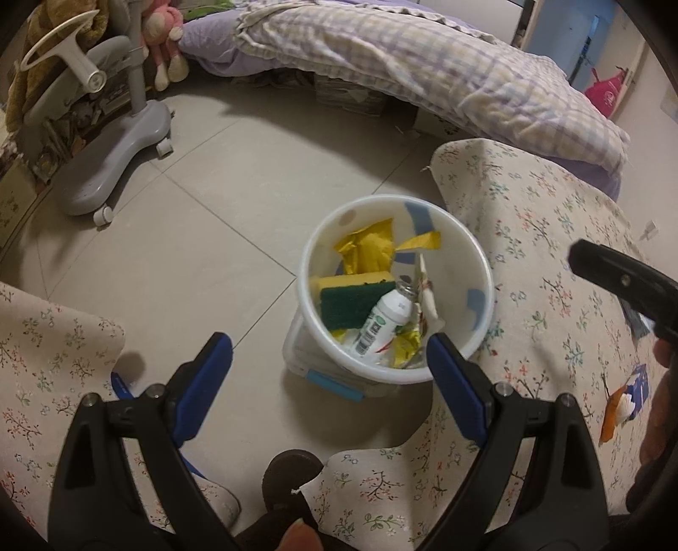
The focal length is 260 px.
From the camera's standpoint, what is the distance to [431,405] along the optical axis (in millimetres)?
430

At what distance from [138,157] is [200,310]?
69.6 cm

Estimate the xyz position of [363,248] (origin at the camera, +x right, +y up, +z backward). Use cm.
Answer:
(3.8, 2.0, -28.7)

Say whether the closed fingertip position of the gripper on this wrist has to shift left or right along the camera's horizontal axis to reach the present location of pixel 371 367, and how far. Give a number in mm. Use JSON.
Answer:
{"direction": "right", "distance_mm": 32}

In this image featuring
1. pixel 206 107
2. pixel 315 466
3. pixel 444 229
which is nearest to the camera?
pixel 444 229

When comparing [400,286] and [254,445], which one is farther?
[254,445]

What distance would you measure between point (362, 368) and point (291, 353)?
191mm

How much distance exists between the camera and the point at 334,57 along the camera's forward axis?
0.510 metres

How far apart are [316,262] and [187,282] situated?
406 mm

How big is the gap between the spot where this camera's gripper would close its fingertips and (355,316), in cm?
15.8

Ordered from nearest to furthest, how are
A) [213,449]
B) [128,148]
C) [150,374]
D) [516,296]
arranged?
[516,296] → [213,449] → [150,374] → [128,148]

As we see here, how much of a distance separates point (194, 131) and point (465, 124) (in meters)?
0.885

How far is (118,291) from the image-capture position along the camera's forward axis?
488 mm

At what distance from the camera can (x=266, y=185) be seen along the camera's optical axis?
0.657 m

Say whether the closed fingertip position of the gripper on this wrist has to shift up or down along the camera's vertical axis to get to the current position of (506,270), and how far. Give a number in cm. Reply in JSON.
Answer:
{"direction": "up", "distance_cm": 3.1}

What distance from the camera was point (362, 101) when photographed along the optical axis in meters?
0.801

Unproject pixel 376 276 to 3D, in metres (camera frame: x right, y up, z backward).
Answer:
(0.051, -0.011, -0.279)

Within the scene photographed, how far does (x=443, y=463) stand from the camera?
0.559 feet

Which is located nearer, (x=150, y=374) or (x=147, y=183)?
(x=150, y=374)

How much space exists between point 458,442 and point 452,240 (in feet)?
0.658

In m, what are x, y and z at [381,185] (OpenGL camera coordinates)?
(0.145, 0.221, -0.683)

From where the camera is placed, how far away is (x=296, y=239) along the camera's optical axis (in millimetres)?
584

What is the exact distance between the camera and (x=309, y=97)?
0.898 meters

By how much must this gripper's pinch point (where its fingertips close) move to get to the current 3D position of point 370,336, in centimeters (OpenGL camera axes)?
(4.5, -3.9, -13.6)

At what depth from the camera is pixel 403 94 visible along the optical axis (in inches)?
20.02

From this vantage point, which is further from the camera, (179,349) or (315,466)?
(179,349)

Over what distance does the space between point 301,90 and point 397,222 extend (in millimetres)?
961
